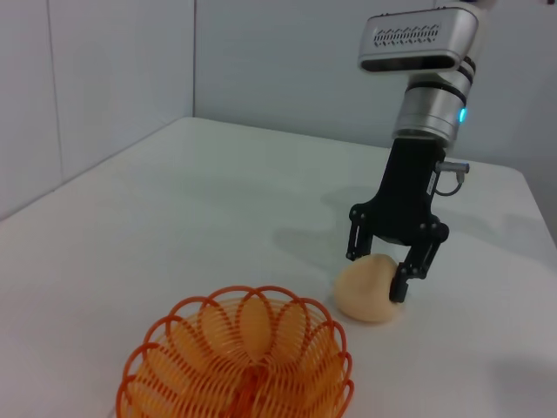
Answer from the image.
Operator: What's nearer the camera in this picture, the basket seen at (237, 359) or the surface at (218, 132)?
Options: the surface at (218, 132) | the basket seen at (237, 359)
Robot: the basket seen at (237, 359)
